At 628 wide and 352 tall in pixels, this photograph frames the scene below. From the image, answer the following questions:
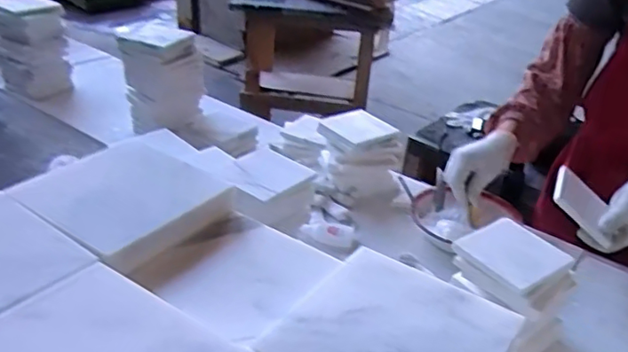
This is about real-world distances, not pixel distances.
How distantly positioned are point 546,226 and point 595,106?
0.825ft

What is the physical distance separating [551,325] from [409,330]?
0.514m

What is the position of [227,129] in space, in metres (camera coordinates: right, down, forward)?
(-0.154, -0.080, 1.084)

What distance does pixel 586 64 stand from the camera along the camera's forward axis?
1036mm

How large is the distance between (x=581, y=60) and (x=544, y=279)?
56.7 cm

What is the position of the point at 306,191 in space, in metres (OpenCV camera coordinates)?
(-0.008, 0.023, 0.769)

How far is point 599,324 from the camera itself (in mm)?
758

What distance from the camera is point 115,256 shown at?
324mm

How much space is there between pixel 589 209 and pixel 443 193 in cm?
22.8

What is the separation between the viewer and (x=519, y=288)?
0.602 meters

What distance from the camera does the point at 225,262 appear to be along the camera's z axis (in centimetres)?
35.4

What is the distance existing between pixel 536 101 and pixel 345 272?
845mm

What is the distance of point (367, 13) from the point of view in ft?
8.234

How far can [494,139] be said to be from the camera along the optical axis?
3.060 ft

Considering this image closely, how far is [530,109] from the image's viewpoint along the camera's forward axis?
99.6 centimetres

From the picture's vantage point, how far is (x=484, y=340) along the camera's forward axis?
26.8cm

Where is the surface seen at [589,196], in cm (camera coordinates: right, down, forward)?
(41.9, 3.3, 85.0)
